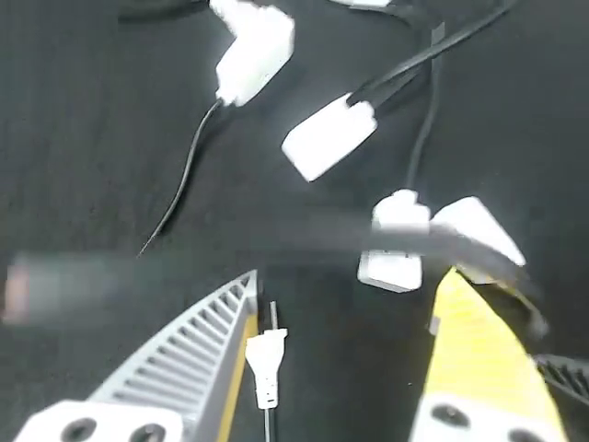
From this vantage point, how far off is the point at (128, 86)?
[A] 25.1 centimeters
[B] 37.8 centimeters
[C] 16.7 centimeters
A
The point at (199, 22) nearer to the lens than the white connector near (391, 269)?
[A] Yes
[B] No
B
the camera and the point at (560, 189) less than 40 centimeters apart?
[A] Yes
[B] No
A
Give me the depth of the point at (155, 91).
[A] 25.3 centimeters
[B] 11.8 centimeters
A
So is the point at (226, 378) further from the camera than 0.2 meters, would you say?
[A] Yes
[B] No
B
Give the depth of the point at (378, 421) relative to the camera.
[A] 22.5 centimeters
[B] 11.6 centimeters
A
